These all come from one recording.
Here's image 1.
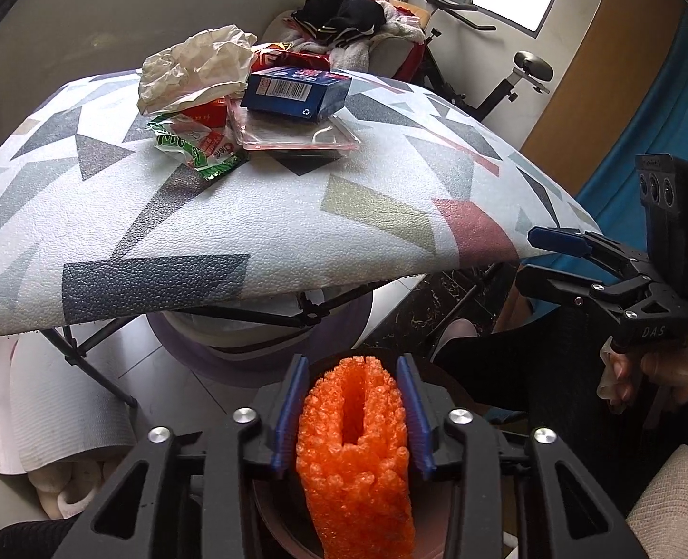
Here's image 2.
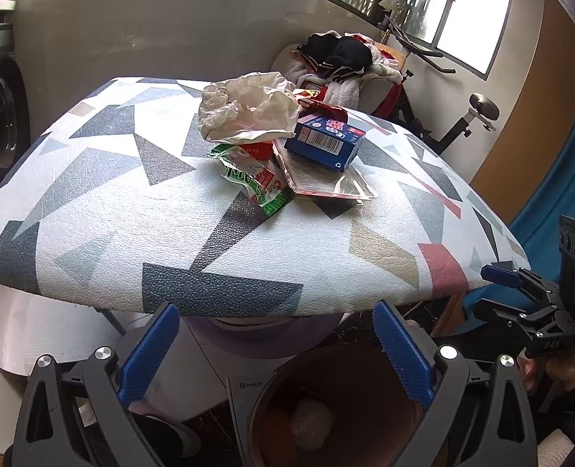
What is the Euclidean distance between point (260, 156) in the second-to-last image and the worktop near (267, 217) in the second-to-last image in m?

0.079 m

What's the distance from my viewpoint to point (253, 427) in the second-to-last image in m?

0.071 m

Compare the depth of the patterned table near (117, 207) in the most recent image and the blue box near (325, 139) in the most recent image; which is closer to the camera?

The patterned table

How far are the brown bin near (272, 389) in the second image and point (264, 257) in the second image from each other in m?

0.180 m

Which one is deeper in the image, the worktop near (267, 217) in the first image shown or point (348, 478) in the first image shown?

The worktop near (267, 217) in the first image shown

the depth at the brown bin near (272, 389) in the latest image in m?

0.250 m

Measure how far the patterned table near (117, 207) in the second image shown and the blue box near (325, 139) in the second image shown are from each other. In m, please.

0.226 m

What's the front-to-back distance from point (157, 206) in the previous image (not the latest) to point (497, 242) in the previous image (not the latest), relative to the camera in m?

0.080 m

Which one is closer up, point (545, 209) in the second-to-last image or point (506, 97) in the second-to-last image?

Point (545, 209) in the second-to-last image

